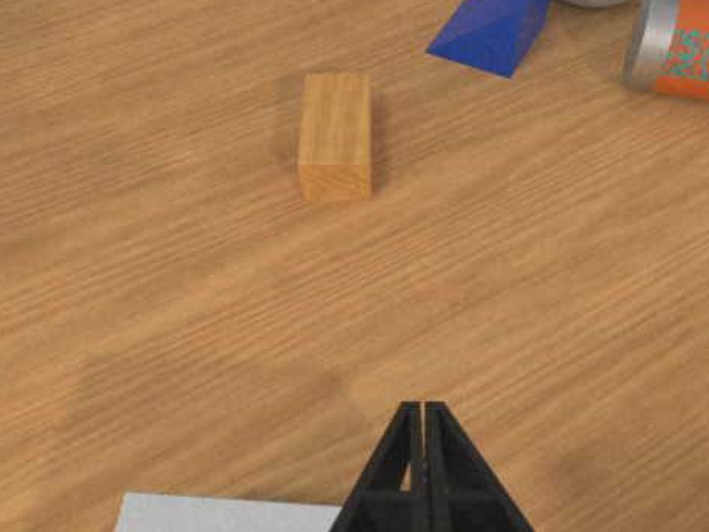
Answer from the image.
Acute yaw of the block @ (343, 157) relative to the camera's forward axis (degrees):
6 degrees
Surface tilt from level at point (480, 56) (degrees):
90 degrees
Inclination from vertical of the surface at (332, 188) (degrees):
0 degrees
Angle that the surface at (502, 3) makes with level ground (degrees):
39 degrees
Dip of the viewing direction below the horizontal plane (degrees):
56 degrees
